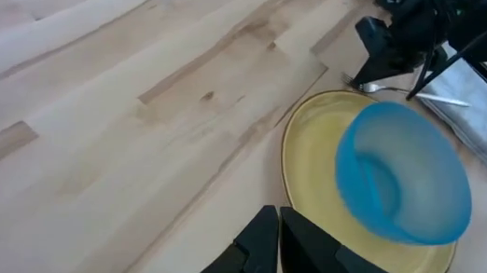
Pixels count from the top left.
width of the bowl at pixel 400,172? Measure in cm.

17.1 centimetres.

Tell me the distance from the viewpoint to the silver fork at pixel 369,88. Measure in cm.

51.5 centimetres.

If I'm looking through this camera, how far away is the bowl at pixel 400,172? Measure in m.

0.424 metres.

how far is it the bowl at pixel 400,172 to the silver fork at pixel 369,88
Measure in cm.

17.0 centimetres.

